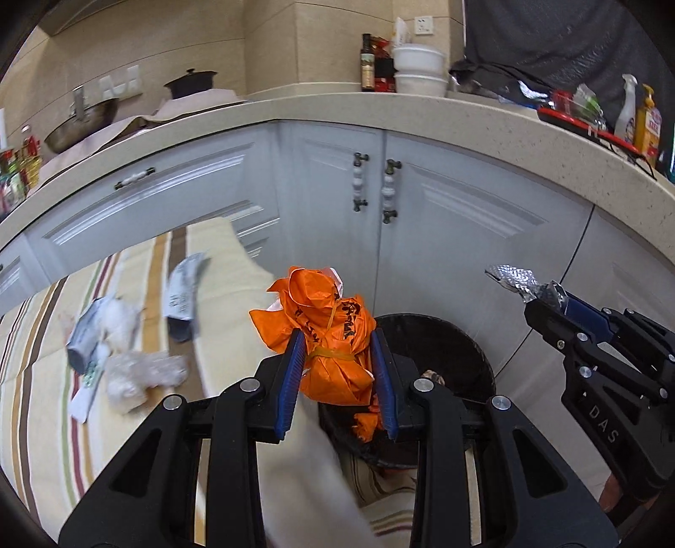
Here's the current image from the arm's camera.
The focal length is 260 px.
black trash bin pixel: 464,350
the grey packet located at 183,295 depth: 20.7 cm
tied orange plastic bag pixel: 327,337
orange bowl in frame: no
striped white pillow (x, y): not visible
